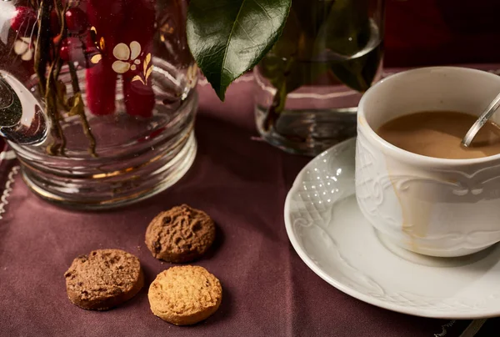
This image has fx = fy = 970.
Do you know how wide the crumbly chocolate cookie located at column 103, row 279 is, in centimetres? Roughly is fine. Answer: 4 cm
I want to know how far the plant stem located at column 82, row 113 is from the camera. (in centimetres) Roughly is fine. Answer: 52 cm
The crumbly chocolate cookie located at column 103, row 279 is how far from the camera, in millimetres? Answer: 491 mm
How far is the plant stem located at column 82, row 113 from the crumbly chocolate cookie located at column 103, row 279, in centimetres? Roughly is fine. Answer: 9 cm
